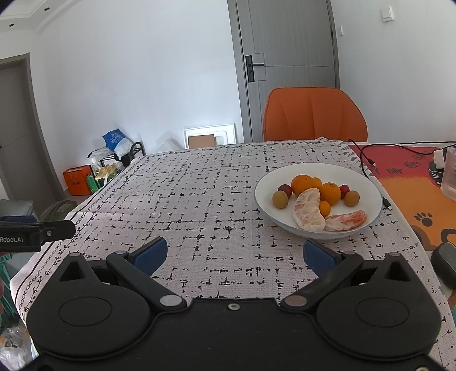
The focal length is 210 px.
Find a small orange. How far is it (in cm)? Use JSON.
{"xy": [330, 191], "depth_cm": 31.4}
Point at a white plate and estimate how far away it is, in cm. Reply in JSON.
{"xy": [371, 202], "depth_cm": 28.1}
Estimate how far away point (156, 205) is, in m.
0.403
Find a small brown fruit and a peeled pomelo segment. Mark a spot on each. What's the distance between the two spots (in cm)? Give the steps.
Small brown fruit: at (279, 197), depth ~ 33.0 cm
Peeled pomelo segment: at (309, 219), depth ~ 27.3 cm
Offset in the image plane ~ 4.1 cm
Depth offset = 33.0 - 27.3 = 5.7 cm
Distance = sqrt(offset in the image plane**2 + depth offset**2) = sqrt(4.1**2 + 5.7**2) = 7.0 cm
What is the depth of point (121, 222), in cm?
36.1
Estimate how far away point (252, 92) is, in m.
1.651
